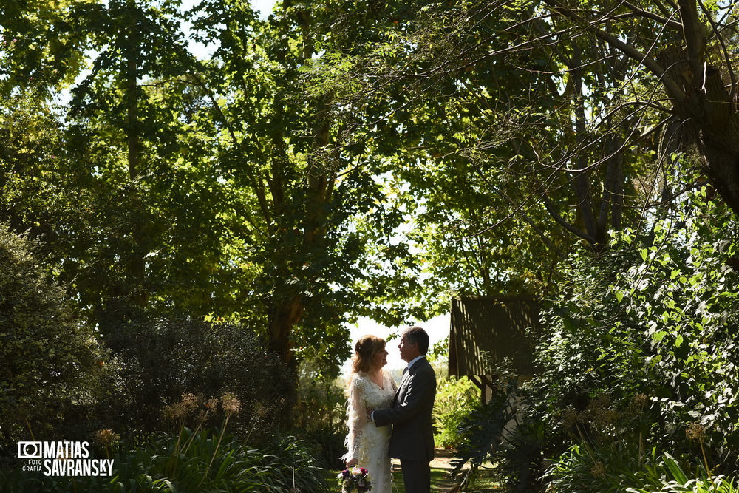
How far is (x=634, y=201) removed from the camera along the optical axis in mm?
9711

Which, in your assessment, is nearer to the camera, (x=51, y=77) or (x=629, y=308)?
(x=629, y=308)

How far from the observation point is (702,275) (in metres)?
5.92

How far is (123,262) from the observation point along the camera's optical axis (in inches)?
547

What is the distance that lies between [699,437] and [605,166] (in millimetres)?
9139

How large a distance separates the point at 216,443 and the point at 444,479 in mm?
7055

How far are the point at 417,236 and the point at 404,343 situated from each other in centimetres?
1222

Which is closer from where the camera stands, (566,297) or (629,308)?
(629,308)

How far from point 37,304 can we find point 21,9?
396 inches

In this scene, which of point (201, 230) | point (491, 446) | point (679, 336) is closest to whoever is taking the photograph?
point (679, 336)

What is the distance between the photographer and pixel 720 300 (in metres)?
5.72

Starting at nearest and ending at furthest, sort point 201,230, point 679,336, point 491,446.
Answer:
1. point 679,336
2. point 491,446
3. point 201,230

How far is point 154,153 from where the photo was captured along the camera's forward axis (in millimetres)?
14773

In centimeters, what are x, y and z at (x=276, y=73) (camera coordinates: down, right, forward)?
(-352, -189, 1420)

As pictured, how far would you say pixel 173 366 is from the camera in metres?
9.59

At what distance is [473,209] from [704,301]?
11318 millimetres

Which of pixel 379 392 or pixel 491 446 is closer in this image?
pixel 379 392

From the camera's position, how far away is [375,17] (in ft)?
36.1

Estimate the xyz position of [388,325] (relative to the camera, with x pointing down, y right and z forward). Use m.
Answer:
(1.81, 0.43, 15.93)

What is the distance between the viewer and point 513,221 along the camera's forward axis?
1598 centimetres

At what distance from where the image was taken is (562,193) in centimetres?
1396

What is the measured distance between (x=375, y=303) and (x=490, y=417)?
6.15 meters

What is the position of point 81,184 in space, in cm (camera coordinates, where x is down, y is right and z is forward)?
(-129, -598, 1448)
